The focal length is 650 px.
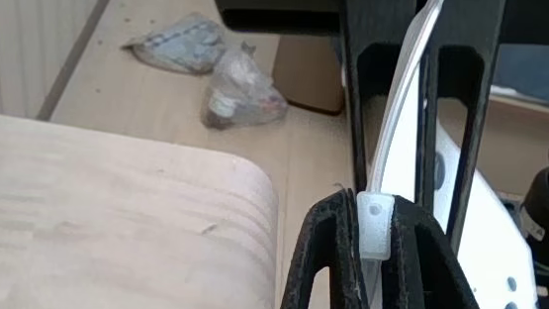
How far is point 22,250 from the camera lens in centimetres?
32.1

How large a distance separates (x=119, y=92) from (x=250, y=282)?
53.22 inches

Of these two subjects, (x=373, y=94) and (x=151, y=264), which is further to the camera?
(x=151, y=264)

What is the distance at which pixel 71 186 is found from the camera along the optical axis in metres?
0.357

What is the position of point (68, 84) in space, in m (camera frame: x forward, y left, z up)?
(1.605, 0.490, 0.162)

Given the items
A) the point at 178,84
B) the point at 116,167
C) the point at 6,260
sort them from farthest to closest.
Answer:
the point at 178,84 > the point at 116,167 > the point at 6,260

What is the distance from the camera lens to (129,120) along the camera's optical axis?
1.544 meters

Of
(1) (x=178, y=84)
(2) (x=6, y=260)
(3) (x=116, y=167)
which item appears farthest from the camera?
(1) (x=178, y=84)

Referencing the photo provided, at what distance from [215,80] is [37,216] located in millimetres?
1256

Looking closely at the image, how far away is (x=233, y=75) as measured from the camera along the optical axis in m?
1.573

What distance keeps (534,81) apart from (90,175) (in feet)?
3.789

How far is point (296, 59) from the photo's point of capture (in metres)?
1.571

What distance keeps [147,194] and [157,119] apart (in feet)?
4.029

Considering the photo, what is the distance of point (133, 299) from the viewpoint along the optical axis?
30.8 centimetres

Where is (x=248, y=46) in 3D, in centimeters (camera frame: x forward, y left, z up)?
(163.7, 6.0, 26.2)

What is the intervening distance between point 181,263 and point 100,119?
125.6 centimetres

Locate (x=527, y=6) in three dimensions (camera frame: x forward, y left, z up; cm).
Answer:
(19.3, -7.5, 4.3)

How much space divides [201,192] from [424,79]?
0.225 meters

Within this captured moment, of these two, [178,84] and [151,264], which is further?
[178,84]

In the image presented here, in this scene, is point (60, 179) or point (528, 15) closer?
point (528, 15)

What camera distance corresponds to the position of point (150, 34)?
1.809m

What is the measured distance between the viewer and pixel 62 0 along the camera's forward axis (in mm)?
1465

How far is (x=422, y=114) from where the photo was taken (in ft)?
0.525
